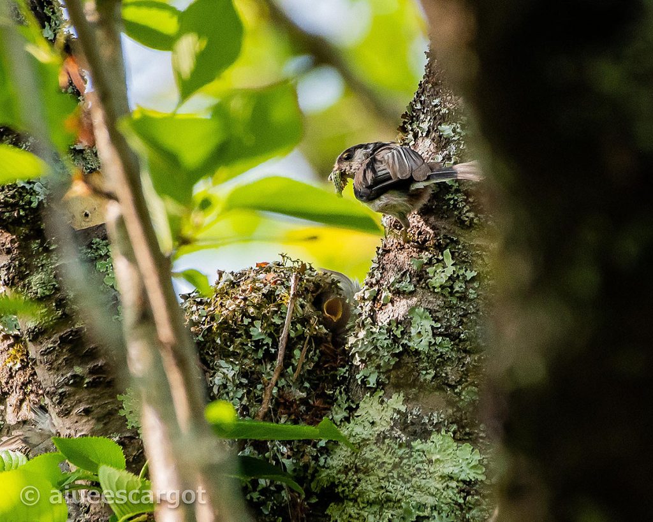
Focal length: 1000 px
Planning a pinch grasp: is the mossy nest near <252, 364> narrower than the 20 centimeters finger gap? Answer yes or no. yes
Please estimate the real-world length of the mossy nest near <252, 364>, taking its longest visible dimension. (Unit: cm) The maximum extent of the mossy nest near <252, 364> is roughly 17.0 centimeters.
